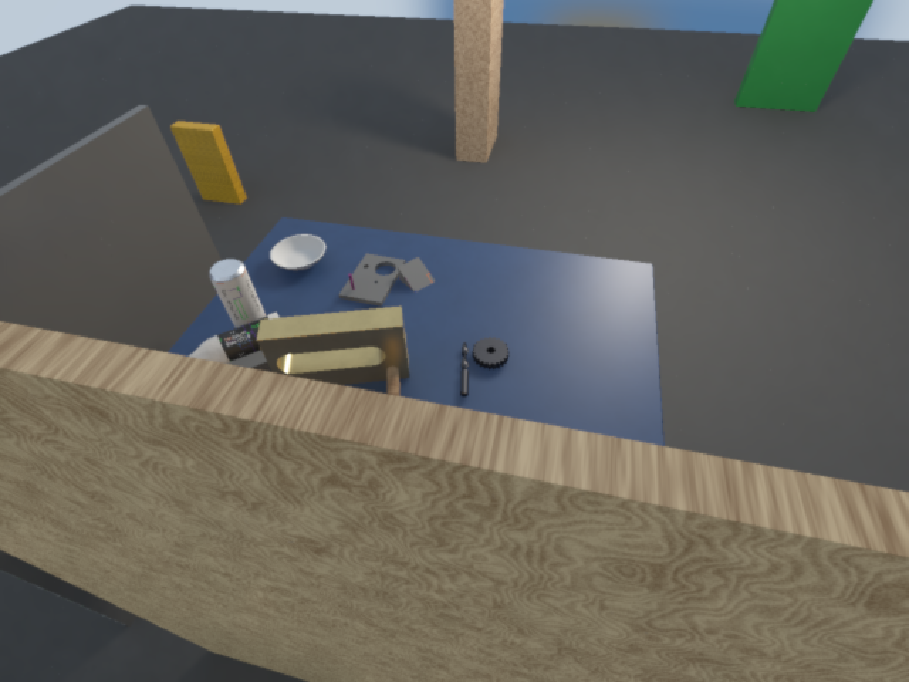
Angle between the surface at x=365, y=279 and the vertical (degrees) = 90
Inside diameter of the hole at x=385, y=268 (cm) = 4.2
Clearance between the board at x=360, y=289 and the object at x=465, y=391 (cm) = 17.9
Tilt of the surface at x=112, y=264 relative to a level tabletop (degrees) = 90
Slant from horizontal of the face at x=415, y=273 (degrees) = 30
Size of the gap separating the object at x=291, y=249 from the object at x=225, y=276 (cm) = 11.2
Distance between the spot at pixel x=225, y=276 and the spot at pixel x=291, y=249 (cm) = 26.6
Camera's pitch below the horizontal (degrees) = 48
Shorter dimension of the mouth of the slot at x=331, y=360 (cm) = 4.2
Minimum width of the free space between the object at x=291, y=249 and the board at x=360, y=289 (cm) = 7.1
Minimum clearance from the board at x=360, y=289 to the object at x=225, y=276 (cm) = 13.1
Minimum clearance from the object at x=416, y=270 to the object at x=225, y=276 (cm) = 24.9
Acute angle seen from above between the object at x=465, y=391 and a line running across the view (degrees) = 89
